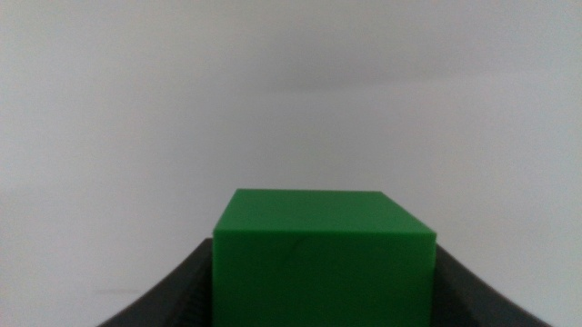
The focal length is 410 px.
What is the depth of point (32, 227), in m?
0.248
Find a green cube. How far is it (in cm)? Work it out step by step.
Position in the image: (324, 252)
Opposite edges: (213, 258), (435, 258)
Apparent size = 435 - 213 = 222 px
Physical size ≈ 5.3 cm
Depth = focal length × physical size / apparent size = 410 × 5.3 / 222 = 9.8 cm
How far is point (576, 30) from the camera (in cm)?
28.6
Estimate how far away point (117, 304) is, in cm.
25.1
